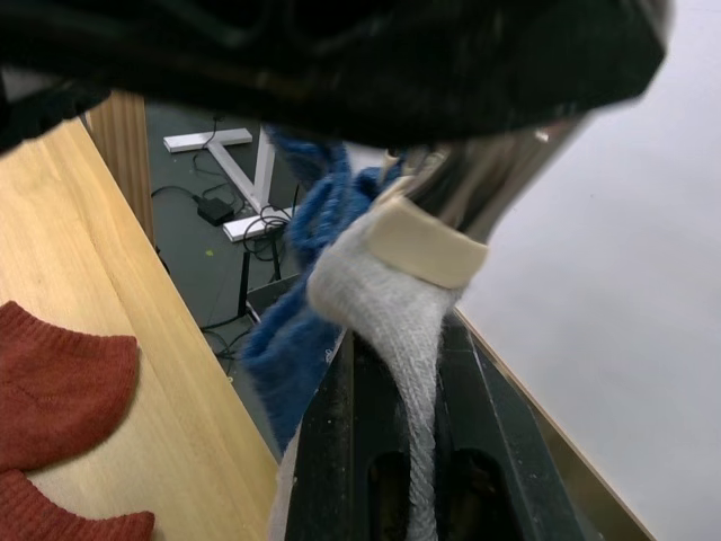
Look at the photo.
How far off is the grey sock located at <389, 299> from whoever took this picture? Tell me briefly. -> About 6.6 centimetres from the camera.
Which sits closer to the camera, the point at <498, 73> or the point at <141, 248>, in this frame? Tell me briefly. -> Closer: the point at <498, 73>
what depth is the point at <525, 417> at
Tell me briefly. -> Maybe 6.1 centimetres.
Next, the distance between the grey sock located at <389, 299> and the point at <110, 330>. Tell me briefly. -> Straight line: 24.6 centimetres.
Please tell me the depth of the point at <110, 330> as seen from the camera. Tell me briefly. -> I'd say 25.7 centimetres.
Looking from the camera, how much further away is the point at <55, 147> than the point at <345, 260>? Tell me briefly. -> It's 29.6 centimetres farther away.
